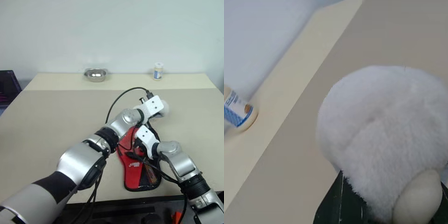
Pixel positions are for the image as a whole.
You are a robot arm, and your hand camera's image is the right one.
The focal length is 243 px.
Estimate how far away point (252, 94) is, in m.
0.62
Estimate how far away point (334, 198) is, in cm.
6.4
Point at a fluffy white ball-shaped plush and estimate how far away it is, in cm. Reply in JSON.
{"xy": [390, 137], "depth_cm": 6.6}
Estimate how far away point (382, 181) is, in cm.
6.3
